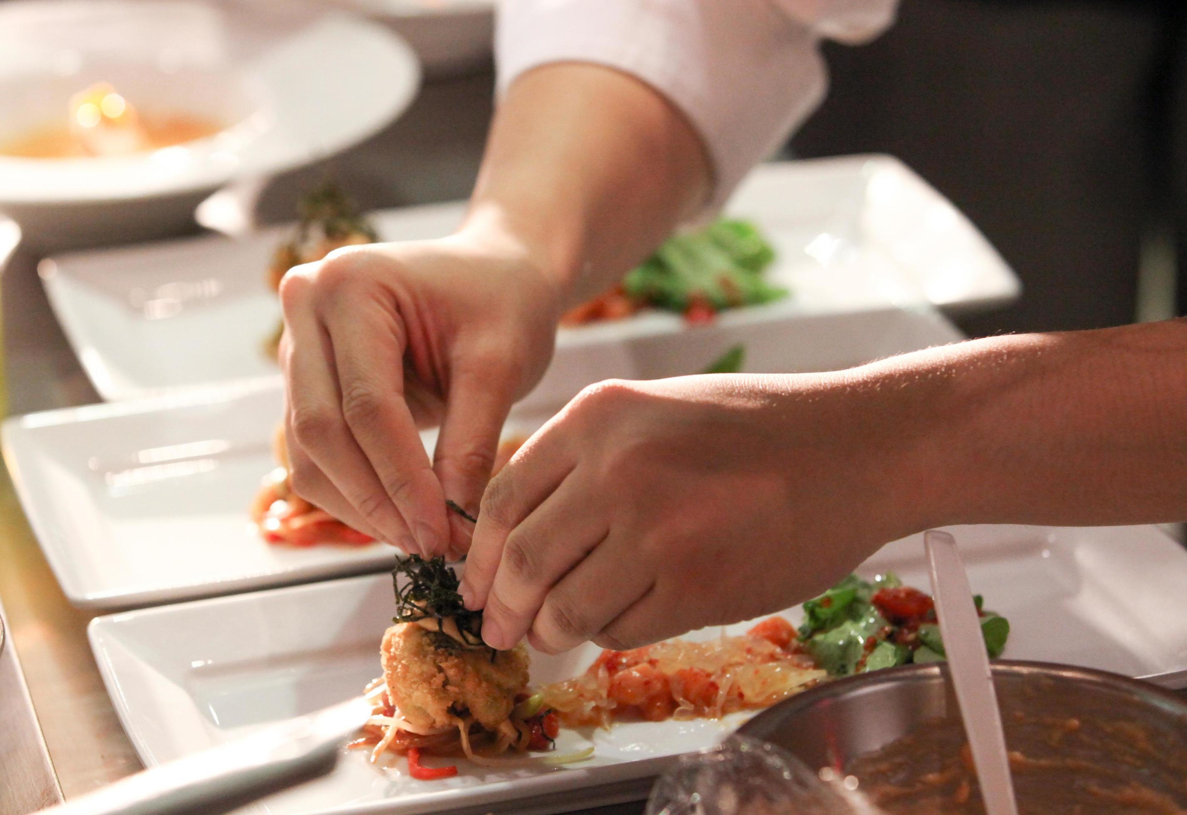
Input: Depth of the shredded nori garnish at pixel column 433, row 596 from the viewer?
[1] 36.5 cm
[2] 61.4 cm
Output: [2] 61.4 cm
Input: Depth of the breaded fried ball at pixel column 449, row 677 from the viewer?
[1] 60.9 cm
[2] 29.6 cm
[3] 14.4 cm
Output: [1] 60.9 cm
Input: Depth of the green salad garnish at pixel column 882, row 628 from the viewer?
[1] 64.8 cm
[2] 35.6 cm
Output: [1] 64.8 cm
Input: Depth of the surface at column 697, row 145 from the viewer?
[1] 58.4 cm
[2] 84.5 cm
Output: [2] 84.5 cm
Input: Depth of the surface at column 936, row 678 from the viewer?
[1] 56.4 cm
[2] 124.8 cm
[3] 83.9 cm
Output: [1] 56.4 cm
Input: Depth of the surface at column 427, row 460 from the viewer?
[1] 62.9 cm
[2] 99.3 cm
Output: [1] 62.9 cm
